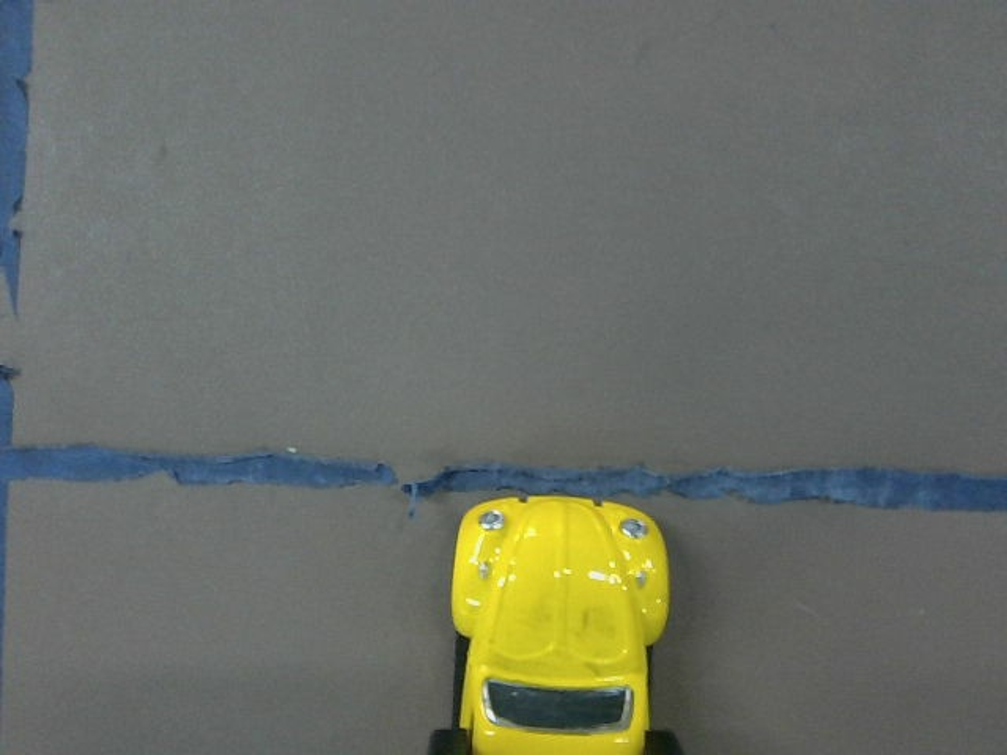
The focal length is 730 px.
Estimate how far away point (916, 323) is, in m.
0.176
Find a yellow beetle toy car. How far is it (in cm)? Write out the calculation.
Location: (560, 629)
Opposite edges: (453, 625), (666, 625)
Size in pixels = 666 - 453 = 213 px
Real size ≈ 4.4 cm
Distance = focal length * real size / size in pixels = 730 * 4.4 / 213 = 15.1 cm
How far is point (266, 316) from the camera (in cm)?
18.6
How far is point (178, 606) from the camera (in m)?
0.184
